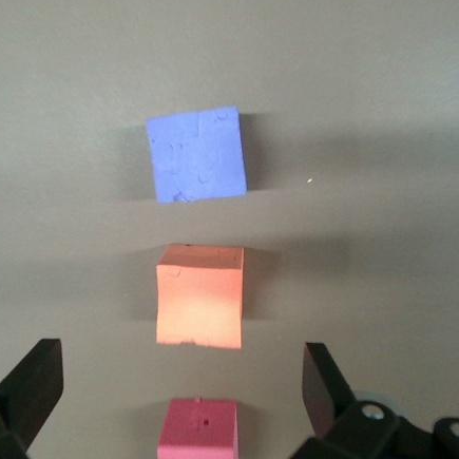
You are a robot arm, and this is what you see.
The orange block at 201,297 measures 6.1 cm across.
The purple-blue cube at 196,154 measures 6.0 cm across.
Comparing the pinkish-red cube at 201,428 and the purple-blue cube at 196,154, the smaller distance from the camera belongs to the purple-blue cube.
